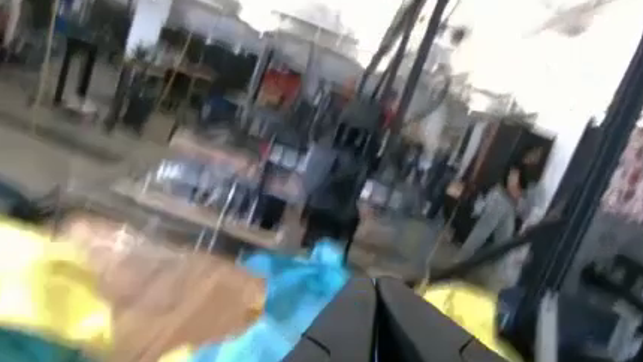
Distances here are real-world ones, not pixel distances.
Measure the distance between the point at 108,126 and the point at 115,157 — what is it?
1.189 feet

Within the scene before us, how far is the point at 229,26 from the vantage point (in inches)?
169.53

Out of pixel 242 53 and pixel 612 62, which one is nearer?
pixel 612 62

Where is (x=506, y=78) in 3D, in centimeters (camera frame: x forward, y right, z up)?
(388.8, 147.6, 81.4)

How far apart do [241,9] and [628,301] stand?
4.043m

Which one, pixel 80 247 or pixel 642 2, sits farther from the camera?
pixel 642 2

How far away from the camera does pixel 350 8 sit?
4091 mm

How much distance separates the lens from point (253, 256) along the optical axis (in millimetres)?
596

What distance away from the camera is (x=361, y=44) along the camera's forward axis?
4.108 metres

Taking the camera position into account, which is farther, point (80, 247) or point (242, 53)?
point (242, 53)

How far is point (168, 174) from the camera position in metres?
0.960

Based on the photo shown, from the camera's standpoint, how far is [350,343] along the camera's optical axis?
7.0 centimetres

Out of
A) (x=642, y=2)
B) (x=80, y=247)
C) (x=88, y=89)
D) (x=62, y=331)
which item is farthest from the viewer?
(x=88, y=89)

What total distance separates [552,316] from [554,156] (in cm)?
314.7

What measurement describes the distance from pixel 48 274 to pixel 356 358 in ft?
1.125

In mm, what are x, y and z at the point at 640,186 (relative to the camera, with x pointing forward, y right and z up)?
(2714, 1831, -30)

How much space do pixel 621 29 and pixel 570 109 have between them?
64.9 centimetres

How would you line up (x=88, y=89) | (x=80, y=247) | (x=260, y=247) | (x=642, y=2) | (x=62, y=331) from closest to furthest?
(x=62, y=331)
(x=80, y=247)
(x=260, y=247)
(x=642, y=2)
(x=88, y=89)

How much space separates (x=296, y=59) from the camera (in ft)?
13.899

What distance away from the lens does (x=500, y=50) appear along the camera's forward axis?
388.2 centimetres

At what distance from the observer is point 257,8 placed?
13.898 ft

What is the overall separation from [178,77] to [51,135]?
3.960 ft

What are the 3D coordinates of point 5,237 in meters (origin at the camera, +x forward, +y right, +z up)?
(0.387, -0.252, -0.045)
